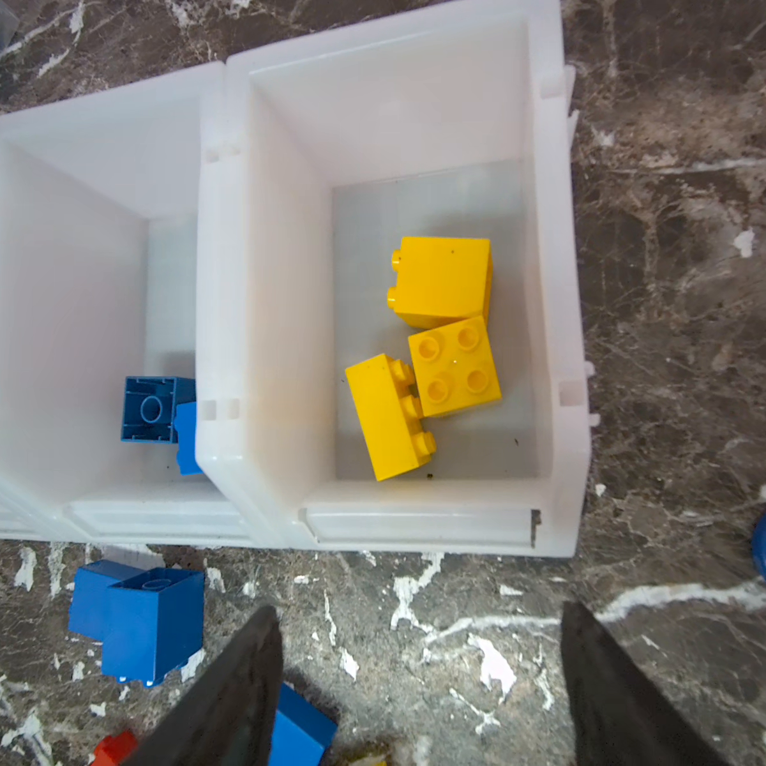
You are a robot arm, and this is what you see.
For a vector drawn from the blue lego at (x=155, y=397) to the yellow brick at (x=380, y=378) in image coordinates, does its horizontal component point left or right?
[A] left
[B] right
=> [B]
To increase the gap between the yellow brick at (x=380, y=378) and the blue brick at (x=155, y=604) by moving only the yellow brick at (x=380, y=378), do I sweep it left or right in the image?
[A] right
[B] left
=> [A]
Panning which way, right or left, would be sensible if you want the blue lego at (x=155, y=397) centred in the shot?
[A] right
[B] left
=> [B]
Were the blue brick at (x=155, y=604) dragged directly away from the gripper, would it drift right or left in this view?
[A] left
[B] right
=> [A]
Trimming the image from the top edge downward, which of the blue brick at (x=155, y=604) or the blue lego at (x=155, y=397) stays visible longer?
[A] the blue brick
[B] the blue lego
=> [A]
